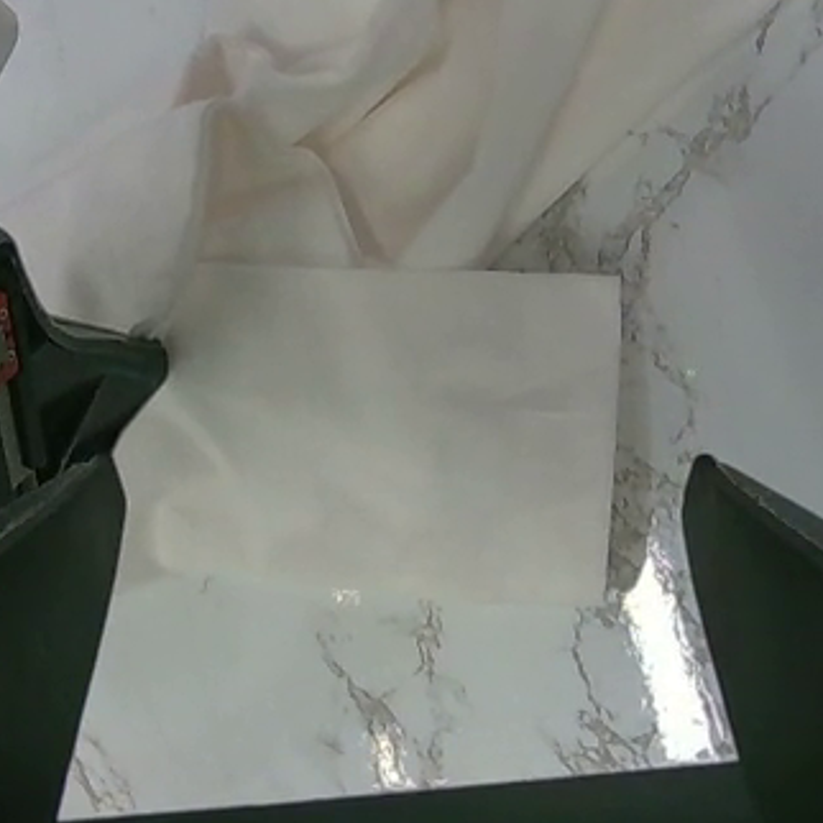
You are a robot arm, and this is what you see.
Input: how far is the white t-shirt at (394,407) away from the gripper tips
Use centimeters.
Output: 14.3 centimeters.
